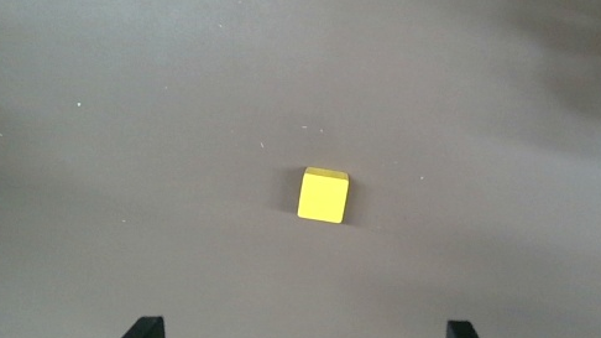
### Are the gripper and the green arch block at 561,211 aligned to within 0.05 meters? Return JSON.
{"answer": null}

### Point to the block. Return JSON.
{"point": [323, 196]}

